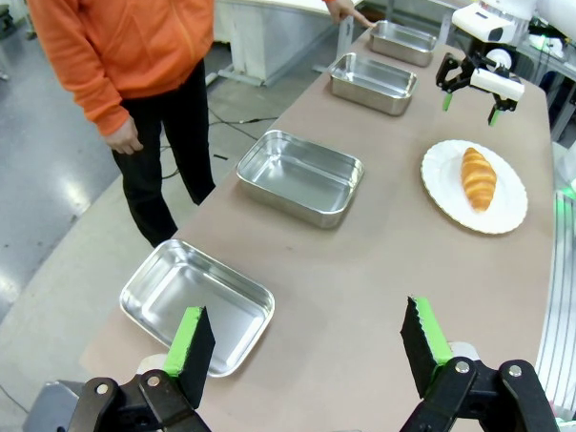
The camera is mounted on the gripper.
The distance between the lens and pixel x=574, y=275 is 63 centimetres.
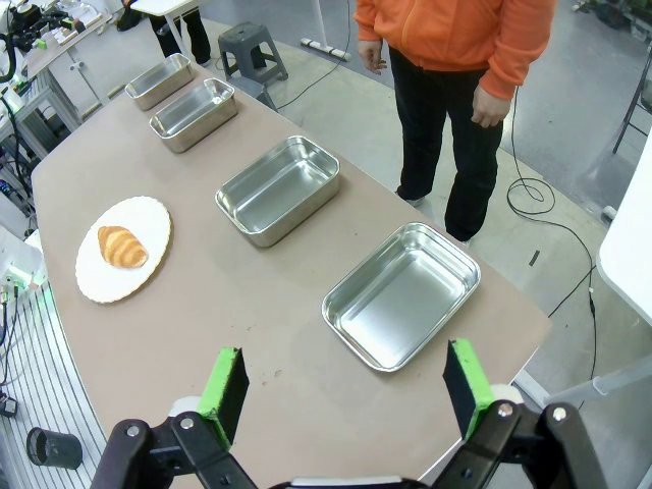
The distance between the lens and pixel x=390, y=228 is 54 centimetres.
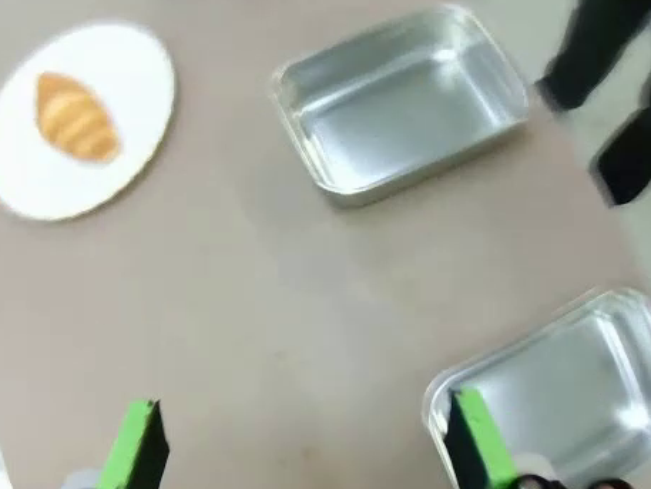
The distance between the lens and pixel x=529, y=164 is 41 centimetres.
